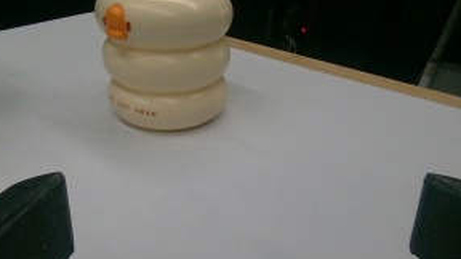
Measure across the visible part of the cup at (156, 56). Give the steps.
Actual span ~ 9.6 cm
Edge pixels: (103, 56), (229, 56)
Span in the image = 229 - 103 = 126 px
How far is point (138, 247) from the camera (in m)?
0.19
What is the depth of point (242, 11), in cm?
151.0
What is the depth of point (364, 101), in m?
0.34
